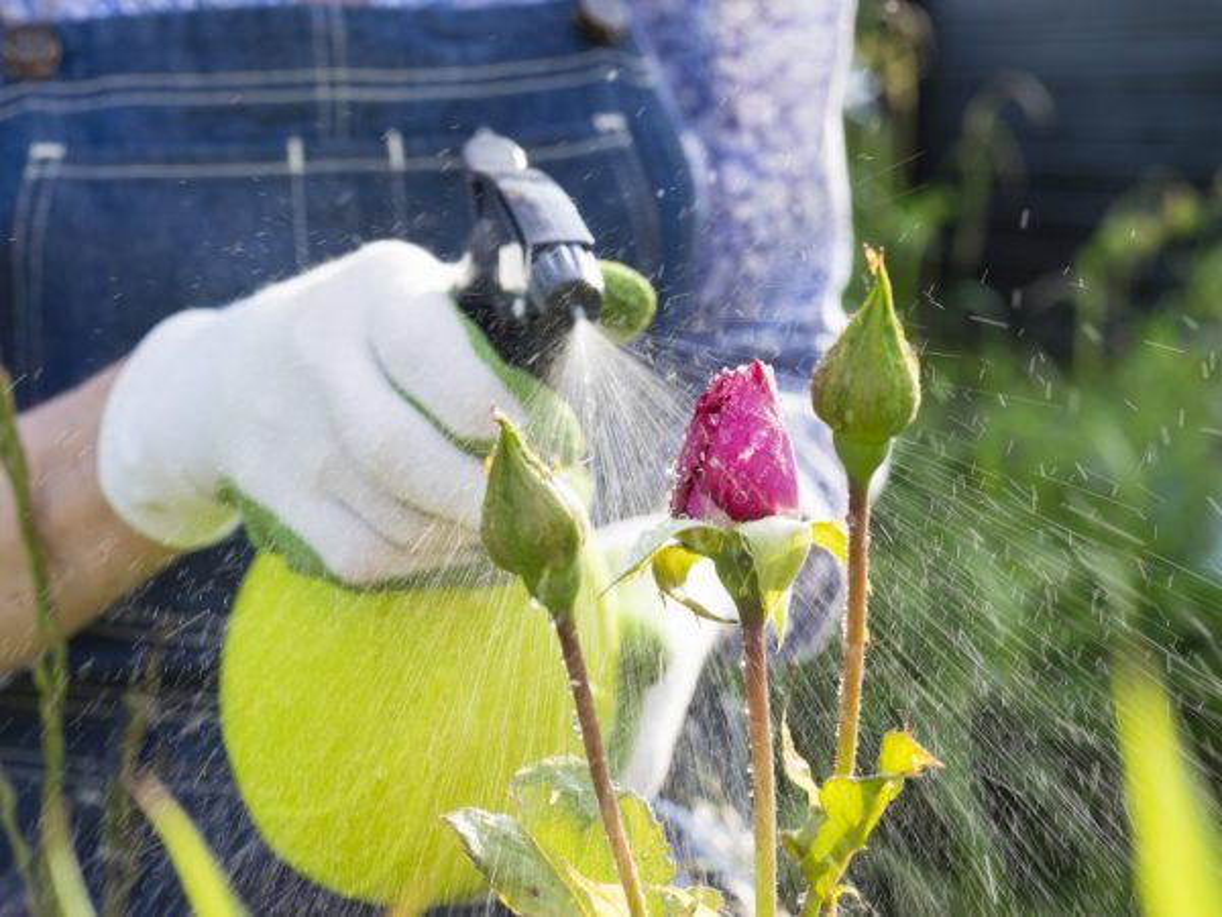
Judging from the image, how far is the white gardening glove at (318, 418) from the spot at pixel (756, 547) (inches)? Around 17.4 inches.
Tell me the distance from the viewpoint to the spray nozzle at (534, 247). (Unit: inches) Around 30.8 inches.
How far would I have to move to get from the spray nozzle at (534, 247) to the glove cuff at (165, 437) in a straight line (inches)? Around 12.2 inches.
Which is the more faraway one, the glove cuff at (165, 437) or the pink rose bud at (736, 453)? The glove cuff.
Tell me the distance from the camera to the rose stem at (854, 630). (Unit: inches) Around 24.0 inches.
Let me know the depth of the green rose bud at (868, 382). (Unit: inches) Around 23.3 inches.
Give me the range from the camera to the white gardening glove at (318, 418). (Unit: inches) Around 39.7 inches.
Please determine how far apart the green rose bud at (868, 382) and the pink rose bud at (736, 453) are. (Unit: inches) Around 1.2 inches.
